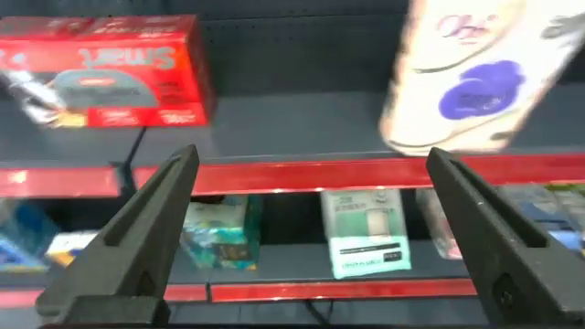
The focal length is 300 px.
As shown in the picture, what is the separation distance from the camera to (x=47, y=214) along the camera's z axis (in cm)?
69.9

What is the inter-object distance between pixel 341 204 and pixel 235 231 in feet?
0.796

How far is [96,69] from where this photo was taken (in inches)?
13.57

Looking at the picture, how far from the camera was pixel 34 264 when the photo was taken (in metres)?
0.629

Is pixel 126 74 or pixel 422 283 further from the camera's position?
pixel 422 283

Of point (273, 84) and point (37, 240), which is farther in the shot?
point (37, 240)

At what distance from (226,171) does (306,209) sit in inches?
16.90

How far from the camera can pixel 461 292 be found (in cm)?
68.6

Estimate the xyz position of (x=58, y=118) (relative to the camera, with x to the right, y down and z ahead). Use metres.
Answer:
(-0.306, -0.068, 0.394)

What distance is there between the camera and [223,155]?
36.7 cm

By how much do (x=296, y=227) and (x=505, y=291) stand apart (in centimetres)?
66.8

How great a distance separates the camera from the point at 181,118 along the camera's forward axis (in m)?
0.398

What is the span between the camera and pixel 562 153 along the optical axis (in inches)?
14.17

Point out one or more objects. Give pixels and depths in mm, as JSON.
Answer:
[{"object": "red box", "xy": [104, 68], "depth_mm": 343}]

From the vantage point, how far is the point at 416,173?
14.54 inches

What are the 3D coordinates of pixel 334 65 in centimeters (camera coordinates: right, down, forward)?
(6.9, -17.3, 49.7)

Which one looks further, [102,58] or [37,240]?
[37,240]

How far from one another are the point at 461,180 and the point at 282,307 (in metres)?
0.926
